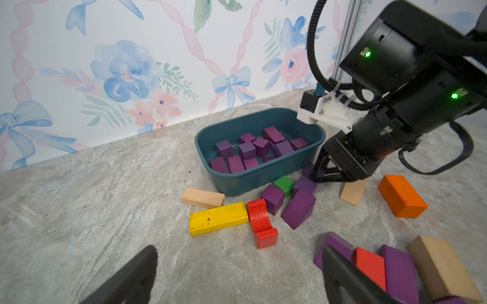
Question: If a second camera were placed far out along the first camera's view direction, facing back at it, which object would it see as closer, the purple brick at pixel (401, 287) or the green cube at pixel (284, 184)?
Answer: The green cube.

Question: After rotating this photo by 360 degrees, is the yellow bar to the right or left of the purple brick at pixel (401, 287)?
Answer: Left.

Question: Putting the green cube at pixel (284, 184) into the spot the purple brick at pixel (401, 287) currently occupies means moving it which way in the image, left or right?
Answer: Right.

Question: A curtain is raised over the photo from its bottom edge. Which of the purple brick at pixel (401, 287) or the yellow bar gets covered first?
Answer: The purple brick.

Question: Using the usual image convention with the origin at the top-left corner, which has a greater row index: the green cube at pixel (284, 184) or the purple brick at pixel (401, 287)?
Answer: The purple brick.

